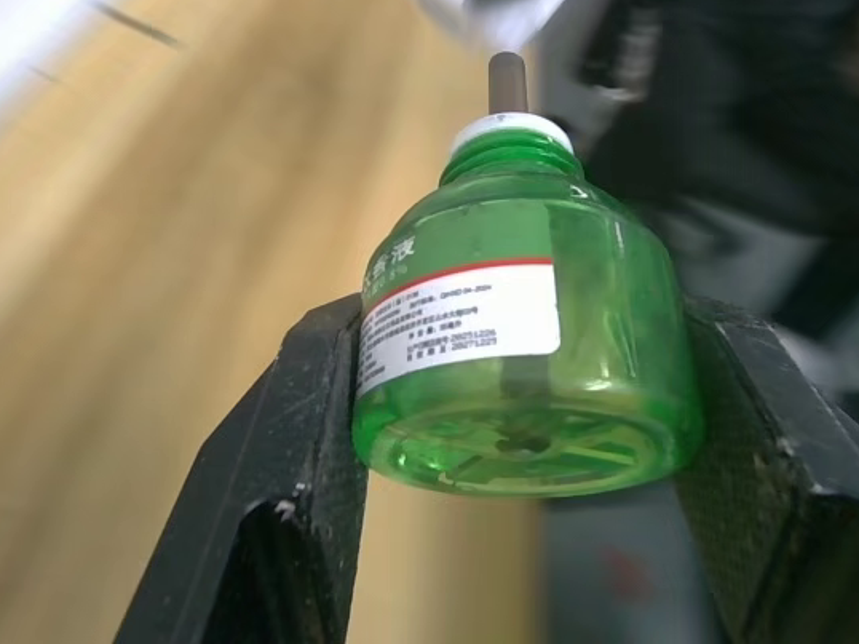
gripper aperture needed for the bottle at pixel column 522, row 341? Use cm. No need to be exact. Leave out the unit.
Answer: 4
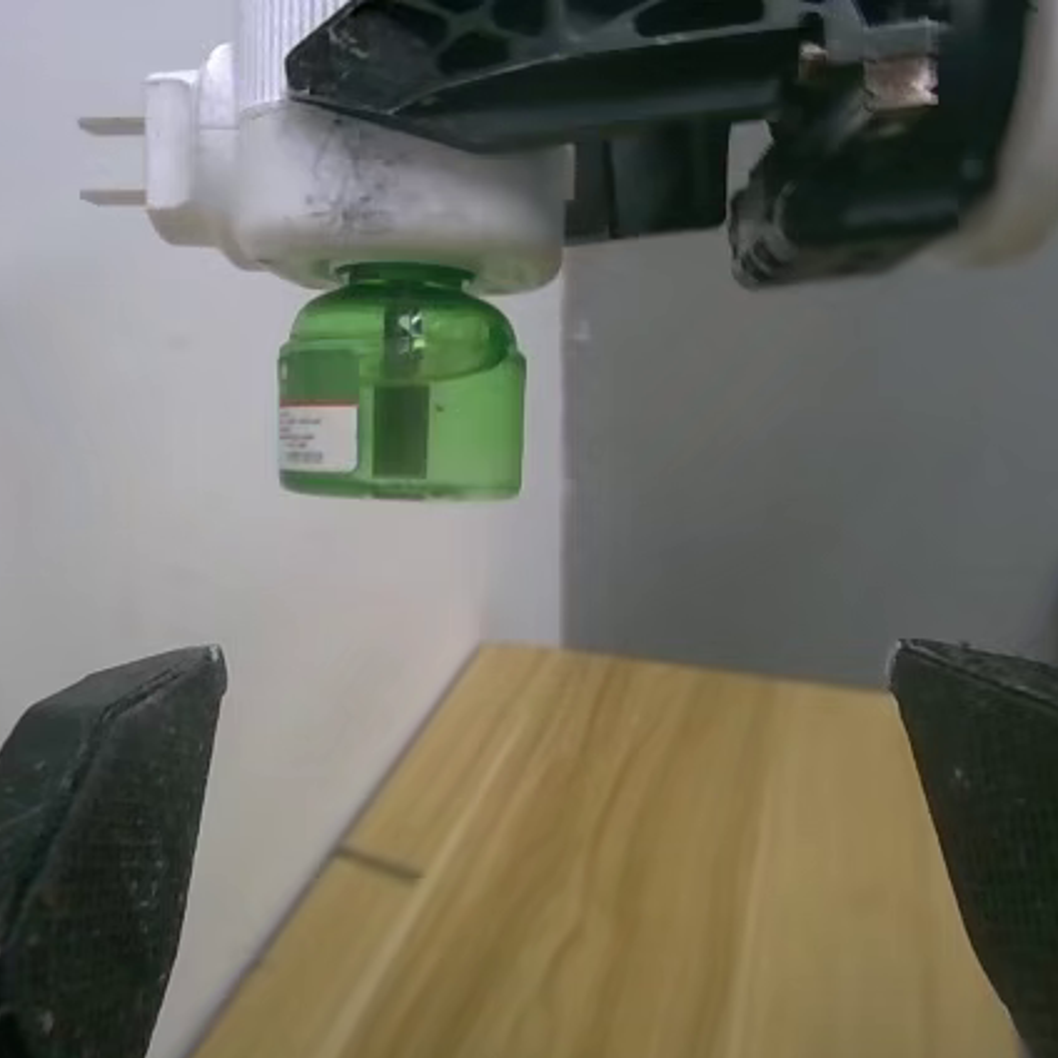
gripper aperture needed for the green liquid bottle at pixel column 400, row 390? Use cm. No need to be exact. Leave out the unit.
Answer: 4
